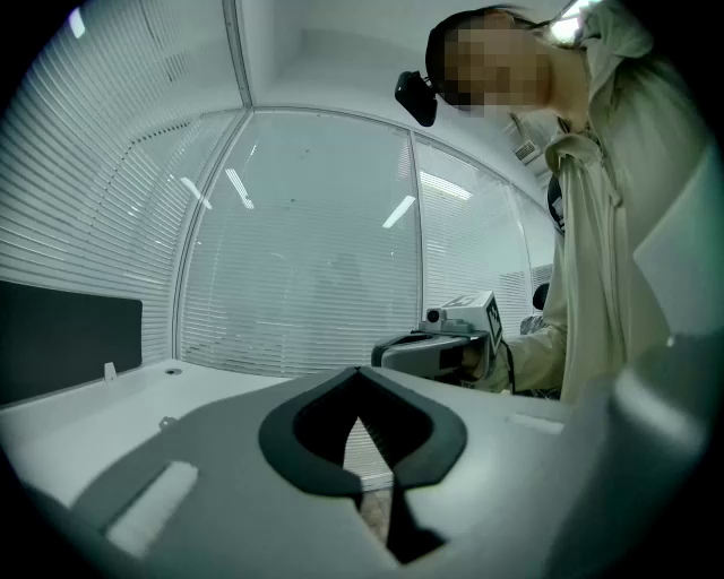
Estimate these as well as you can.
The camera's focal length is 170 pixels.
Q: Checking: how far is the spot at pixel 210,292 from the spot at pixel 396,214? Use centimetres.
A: 96.0 cm.
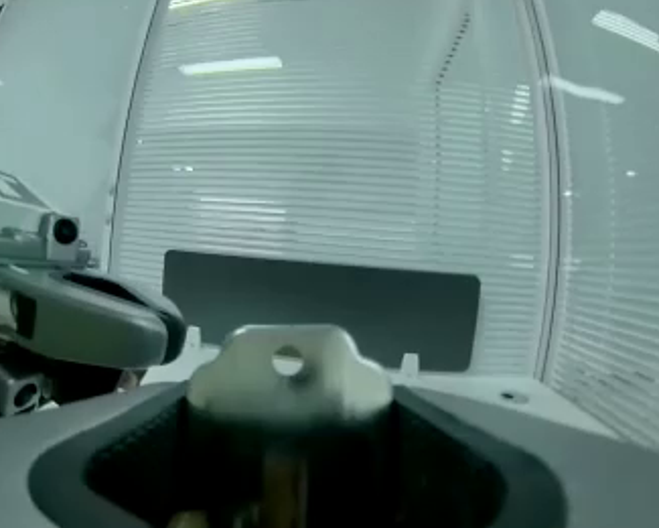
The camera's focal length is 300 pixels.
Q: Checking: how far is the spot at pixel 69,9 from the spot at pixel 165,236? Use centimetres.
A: 108.9 cm.
